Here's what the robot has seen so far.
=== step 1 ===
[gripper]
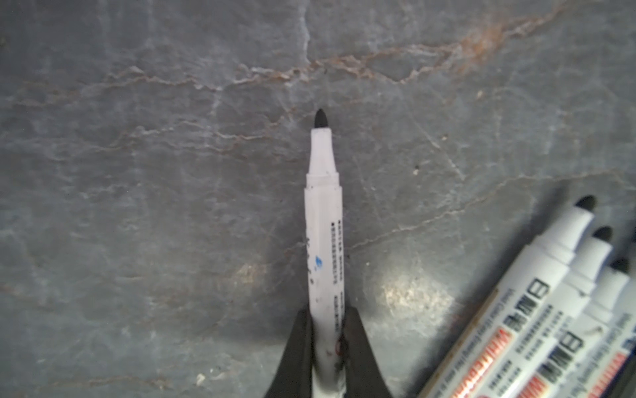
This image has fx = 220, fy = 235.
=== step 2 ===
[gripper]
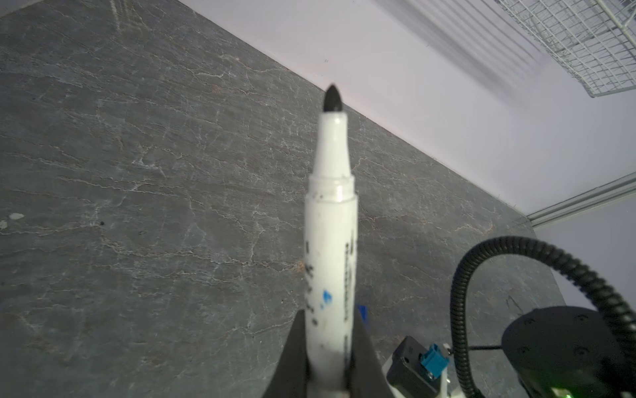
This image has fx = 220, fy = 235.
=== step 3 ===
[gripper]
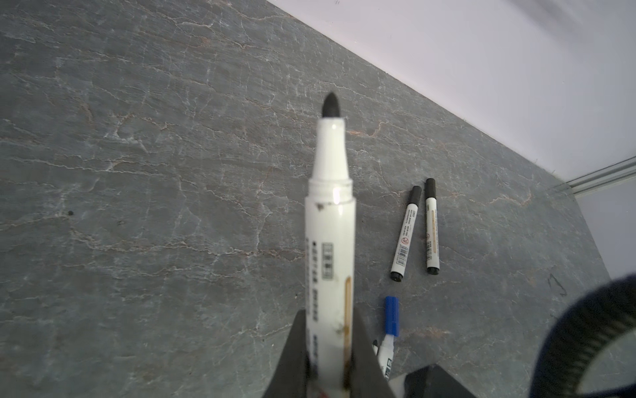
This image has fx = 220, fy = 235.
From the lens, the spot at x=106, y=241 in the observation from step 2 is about 0.205 meters away.
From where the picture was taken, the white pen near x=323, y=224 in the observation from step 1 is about 0.078 meters away.
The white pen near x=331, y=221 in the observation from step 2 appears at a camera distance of 0.052 meters.
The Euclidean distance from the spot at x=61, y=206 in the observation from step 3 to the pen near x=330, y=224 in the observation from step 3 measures 0.230 meters.
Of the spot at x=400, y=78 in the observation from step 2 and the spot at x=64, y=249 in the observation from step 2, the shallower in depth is the spot at x=64, y=249 in the observation from step 2.
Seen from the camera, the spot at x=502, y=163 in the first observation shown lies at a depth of 0.086 meters.
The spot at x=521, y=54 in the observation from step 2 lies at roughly 0.422 meters from the camera.
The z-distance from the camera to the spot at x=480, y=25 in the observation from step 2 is 0.399 meters.
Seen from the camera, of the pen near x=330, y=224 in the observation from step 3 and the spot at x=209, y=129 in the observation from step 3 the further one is the spot at x=209, y=129 in the observation from step 3.
